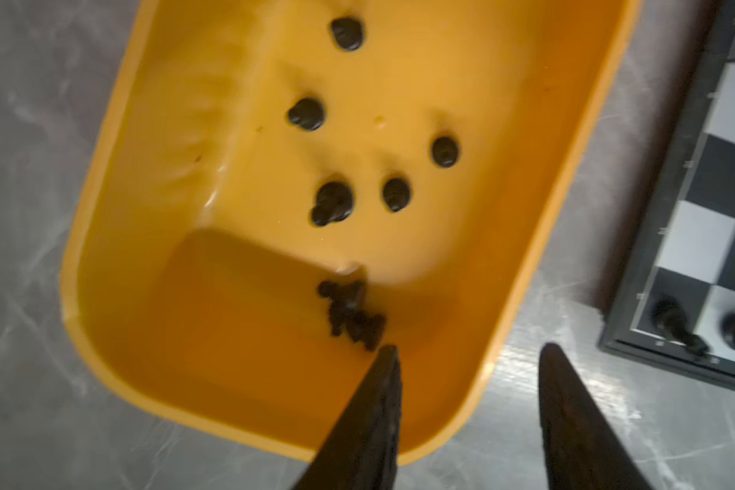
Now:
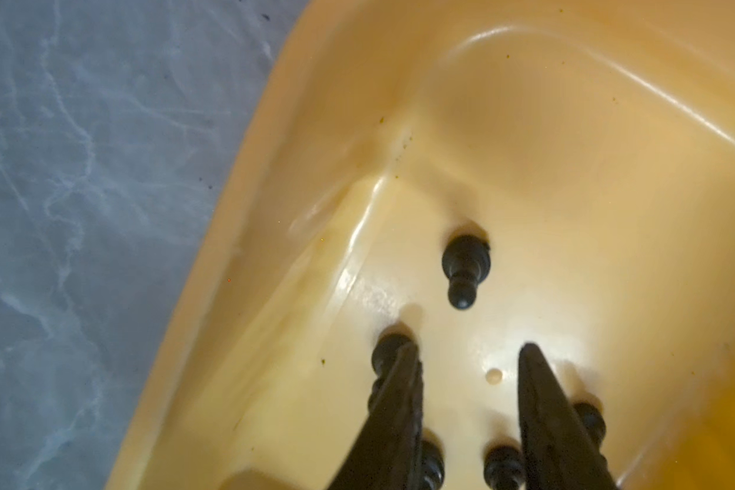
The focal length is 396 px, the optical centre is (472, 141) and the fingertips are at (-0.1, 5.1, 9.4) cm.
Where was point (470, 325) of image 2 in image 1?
[358, 86]
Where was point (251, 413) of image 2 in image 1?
[206, 168]
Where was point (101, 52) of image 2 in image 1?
out of view
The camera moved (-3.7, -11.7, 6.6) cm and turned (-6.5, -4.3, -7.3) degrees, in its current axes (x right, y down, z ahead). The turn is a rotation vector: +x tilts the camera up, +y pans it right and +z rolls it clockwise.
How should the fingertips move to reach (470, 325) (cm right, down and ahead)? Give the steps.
Same point in image 1: (358, 86)
Lens distortion: small
Without the rotation = (358, 86) rotated by (6.5, 4.3, 7.3) degrees = (398, 28)
Disparity in y = 28 − 325 = -297 px
Pixels from centre = 28 − 141 = -113 px
Depth = (focal length × move down − pixels from centre × move ahead) ÷ disparity = (396 × (-11.7) − (-113) × 6.6) ÷ (-297) = (-4633.2 − (-745.8)) ÷ (-297) = -3887.4 ÷ (-297) = 13.1 cm
Right of the camera ≈ -0.1 cm
Down from the camera ≈ 5.7 cm
Offset = (right, down, depth) − fingertips = (-0.1, 5.7, 13.1) − (-0.1, 5.1, 9.4) = (0.0, 0.6, 3.7) cm
Would the fingertips close on that exact spot? no
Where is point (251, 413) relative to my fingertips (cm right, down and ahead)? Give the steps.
Same point in image 1: (206, 168)
Lens distortion: small
Without the rotation = (206, 168) rotated by (6.5, 4.3, 7.3) degrees = (248, 92)
Disparity in y = 92 − 413 = -321 px
Pixels from centre = 92 − 141 = -49 px
Depth = (focal length × move down − pixels from centre × move ahead) ÷ disparity = (396 × (-11.7) − (-49) × 6.6) ÷ (-321) = (-4633.2 − (-323.4)) ÷ (-321) = -4309.8 ÷ (-321) = 13.4 cm
Right of the camera ≈ -7.4 cm
Down from the camera ≈ 8.6 cm
Offset = (right, down, depth) − fingertips = (-7.4, 8.6, 13.4) − (-0.1, 5.1, 9.4) = (-7.3, 3.5, 4.0) cm
Would the fingertips close on that exact spot? no
